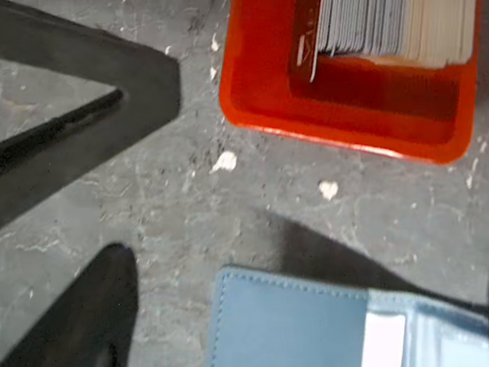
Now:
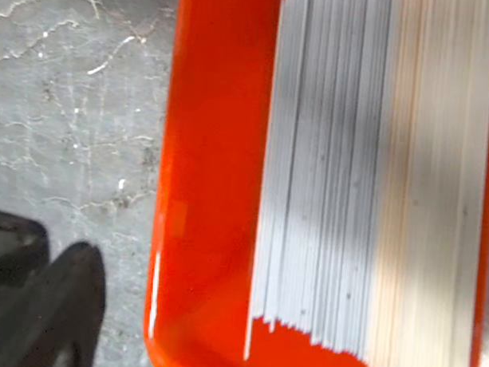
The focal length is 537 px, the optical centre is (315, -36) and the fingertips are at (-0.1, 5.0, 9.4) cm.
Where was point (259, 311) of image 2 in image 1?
[323, 44]
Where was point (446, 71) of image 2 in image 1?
out of view
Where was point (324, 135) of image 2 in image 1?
out of view
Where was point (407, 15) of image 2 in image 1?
out of view
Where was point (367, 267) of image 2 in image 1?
out of view
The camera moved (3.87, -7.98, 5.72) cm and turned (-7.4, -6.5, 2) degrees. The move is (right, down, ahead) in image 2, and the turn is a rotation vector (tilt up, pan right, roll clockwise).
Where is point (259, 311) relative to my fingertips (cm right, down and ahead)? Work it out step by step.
Same point in image 1: (323, 44)
Lens distortion: small
Without the rotation = (323, 44) rotated by (7.4, 6.5, -2) degrees = (386, -27)
Disparity in y = -27 − 311 = -338 px
Pixels from centre = -27 − (-36) = 9 px
Depth = (focal length × move down − pixels from centre × move ahead) / disparity = (537 × (-7.98) − 9 × 5.72) / (-338) = (-4285.26 − 51.48) / (-338) = -4336.74 / (-338) = 12.8 cm
Right of the camera ≈ -1.3 cm
Down from the camera ≈ 7.8 cm
From the fingertips = (right, down, depth) − fingertips = (-1.3, 7.8, 12.8) − (-0.1, 5.0, 9.4) = (-1.2, 2.8, 3.4) cm
Would closing now pinch that exact spot? no
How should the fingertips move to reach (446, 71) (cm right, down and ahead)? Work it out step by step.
Same point in image 1: out of view, so can't triangulate
Depth ≈ 11.4 cm
Right of the camera ≈ 2.8 cm
Down from the camera ≈ 2.1 cm
From the fingertips = (right, down, depth) − fingertips = (2.8, 2.1, 11.4) − (-0.1, 5.0, 9.4) = (2.9, -2.9, 2.0) cm
Would closing now pinch that exact spot? no
